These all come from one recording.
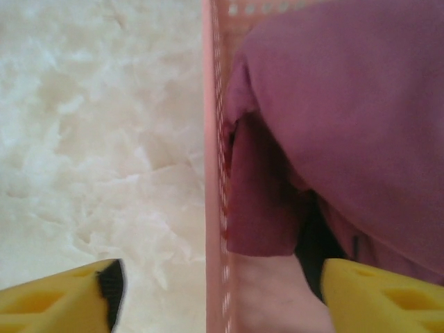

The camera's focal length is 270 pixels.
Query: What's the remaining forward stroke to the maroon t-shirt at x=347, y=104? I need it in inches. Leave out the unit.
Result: 2.1
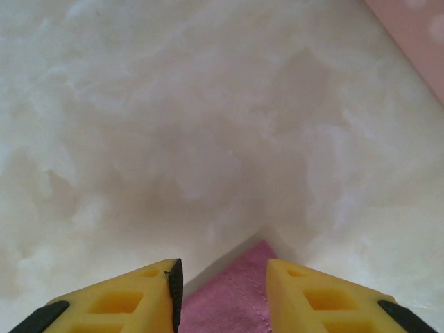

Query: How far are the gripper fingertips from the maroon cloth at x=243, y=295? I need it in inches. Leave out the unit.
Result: 1.0
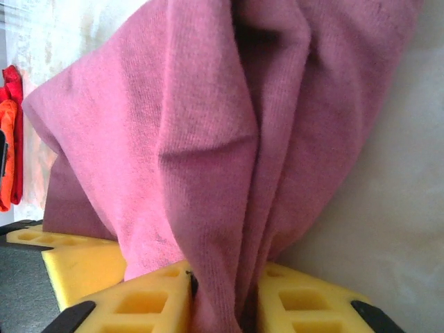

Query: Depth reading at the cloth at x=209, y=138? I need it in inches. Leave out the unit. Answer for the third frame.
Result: 2.2
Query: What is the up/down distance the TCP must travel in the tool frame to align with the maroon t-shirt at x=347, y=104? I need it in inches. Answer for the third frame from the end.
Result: 1.8 up
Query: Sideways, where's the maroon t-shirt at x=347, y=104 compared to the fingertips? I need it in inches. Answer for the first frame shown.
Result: 2.2 right
